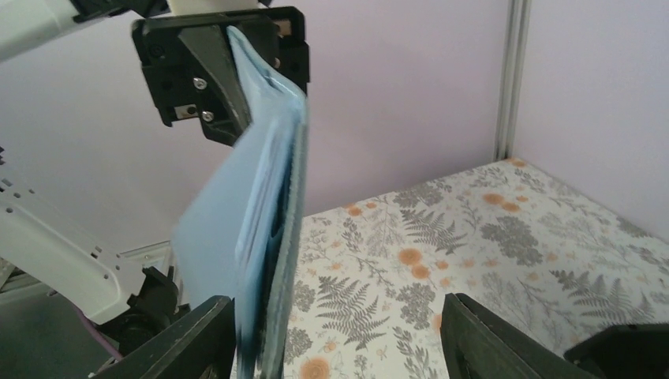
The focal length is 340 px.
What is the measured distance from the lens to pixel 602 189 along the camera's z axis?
24.49 inches

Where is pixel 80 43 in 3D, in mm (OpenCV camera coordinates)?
(-403, -235, 528)

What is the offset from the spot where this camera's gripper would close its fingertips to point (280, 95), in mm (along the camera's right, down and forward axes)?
(-19, -65, 12)

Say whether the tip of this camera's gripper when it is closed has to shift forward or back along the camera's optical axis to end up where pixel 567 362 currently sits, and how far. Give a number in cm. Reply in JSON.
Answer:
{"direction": "back", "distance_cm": 3.8}

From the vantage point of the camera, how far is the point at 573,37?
59.2cm

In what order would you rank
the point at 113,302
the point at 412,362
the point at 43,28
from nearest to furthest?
the point at 43,28 → the point at 113,302 → the point at 412,362

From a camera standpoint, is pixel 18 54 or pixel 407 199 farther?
pixel 407 199

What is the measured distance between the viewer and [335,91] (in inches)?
26.24

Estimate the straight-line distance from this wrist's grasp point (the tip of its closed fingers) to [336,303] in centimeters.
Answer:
46.5

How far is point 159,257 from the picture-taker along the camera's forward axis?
0.700 m

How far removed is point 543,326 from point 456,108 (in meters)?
0.477

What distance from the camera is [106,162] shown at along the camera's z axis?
626 mm

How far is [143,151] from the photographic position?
0.633 m

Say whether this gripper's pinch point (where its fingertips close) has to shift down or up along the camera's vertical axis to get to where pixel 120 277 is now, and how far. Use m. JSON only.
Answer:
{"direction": "down", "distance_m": 0.064}

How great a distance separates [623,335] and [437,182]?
464mm

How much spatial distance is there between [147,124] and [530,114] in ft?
2.559

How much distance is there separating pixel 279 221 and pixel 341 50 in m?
0.608

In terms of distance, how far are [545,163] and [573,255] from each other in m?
0.266

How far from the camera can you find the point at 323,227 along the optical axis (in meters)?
0.705

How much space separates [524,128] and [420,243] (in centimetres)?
39.4

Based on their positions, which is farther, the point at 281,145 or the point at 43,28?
the point at 43,28

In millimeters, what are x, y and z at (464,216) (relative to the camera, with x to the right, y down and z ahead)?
(252, 47, 665)

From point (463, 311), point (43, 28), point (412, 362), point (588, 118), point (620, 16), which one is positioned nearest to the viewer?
point (463, 311)

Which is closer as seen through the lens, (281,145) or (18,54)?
(281,145)

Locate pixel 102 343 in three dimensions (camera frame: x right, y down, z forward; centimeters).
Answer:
(-26.8, 17.2, 38.4)

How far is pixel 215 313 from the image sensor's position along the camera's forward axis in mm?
83

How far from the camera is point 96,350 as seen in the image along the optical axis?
0.525 metres
